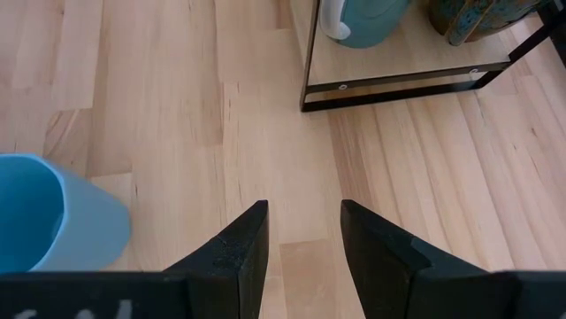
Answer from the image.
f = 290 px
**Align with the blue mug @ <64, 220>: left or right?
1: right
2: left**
2

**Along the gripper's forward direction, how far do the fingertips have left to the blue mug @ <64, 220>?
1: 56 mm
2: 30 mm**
1

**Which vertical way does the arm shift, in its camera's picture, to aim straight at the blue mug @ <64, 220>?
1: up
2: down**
2

